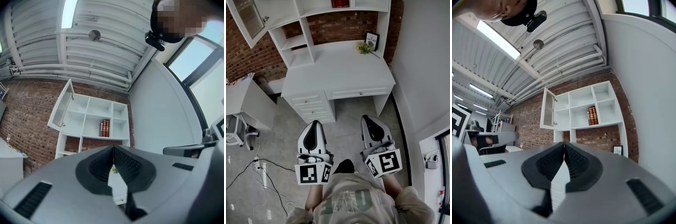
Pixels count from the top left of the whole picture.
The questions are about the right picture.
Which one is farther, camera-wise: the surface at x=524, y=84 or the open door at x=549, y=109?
surface at x=524, y=84
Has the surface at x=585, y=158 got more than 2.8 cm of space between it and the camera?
yep
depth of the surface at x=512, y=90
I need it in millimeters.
2553
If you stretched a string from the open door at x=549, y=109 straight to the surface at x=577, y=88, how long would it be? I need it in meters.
0.876
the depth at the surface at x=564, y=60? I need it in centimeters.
149.2
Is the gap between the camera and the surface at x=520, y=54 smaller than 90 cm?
nope
